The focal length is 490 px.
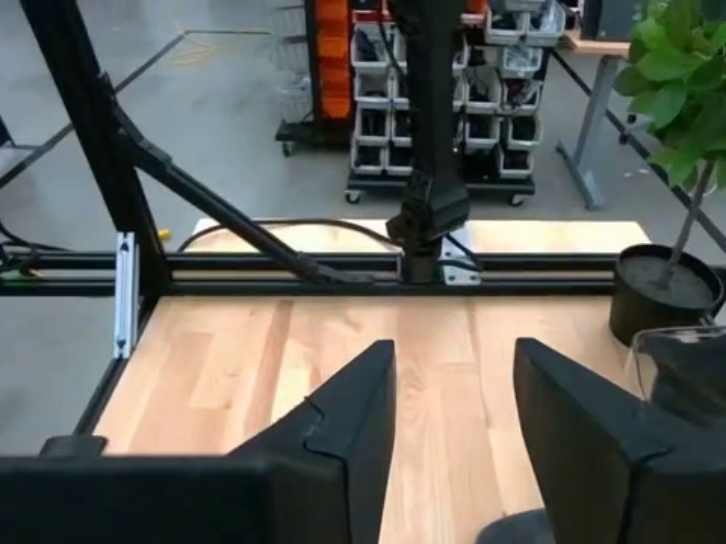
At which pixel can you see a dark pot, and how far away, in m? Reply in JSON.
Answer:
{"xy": [658, 295], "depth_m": 0.542}

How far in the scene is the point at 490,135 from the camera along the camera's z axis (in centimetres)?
226.6

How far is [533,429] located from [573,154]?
3.040 meters

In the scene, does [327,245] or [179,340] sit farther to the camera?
[327,245]

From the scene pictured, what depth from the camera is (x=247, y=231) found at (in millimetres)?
637

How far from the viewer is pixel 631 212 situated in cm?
236.7

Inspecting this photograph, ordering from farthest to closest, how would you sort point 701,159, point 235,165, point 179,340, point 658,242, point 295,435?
1. point 235,165
2. point 658,242
3. point 179,340
4. point 701,159
5. point 295,435

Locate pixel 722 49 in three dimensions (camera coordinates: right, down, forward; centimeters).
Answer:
(27.2, -16.9, 34.3)

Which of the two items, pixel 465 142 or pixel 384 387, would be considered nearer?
pixel 384 387

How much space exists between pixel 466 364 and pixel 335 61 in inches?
97.77

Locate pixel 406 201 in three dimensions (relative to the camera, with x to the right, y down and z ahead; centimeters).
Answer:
(5.6, -8.9, 61.3)

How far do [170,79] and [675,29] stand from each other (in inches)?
162.52

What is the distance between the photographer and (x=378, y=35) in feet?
7.096

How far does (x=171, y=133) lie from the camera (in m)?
3.131

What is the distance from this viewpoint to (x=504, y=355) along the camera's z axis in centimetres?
59.9

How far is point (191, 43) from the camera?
4.583 meters

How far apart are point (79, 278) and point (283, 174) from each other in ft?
6.727

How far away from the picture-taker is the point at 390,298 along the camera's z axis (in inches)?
27.06
